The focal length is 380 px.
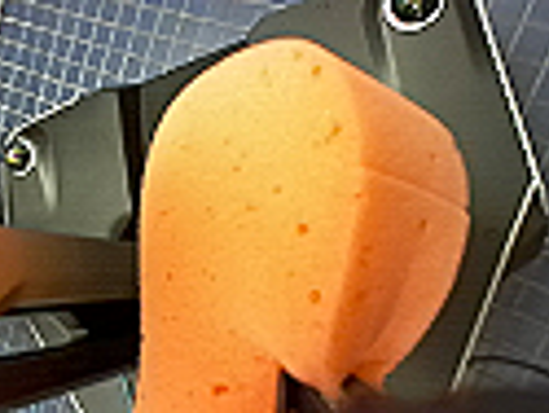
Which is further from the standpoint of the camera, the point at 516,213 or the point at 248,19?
the point at 248,19

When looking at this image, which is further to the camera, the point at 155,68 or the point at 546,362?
the point at 155,68

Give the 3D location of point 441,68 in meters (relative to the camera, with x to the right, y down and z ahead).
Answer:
(0.162, -0.135, 0.388)

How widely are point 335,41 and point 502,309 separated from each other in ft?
1.595

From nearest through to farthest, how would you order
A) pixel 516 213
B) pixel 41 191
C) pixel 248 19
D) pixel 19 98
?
pixel 516 213
pixel 41 191
pixel 248 19
pixel 19 98

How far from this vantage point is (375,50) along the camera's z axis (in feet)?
1.335

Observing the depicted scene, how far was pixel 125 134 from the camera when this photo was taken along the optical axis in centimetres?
49.7

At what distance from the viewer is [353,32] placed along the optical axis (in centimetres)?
41.3

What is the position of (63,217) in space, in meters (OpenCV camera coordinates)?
(-0.292, 0.015, 0.508)

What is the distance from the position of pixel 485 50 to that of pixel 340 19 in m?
0.144

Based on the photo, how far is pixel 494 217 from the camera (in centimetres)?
36.2

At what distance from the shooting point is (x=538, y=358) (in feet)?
1.989

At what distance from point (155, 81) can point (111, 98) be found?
2.74 inches

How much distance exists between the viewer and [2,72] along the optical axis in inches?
35.45

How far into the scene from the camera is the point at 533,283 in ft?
2.006

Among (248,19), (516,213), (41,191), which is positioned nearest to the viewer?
(516,213)

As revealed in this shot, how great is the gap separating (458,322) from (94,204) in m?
0.444

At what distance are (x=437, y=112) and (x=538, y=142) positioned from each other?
0.321m

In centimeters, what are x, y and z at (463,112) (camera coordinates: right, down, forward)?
(18.0, -9.0, 38.3)

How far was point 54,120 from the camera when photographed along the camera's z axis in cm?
53.0

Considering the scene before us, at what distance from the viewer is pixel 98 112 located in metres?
0.508

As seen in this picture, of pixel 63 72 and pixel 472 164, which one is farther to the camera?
pixel 63 72

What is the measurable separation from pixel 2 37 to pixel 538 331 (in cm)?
126.7
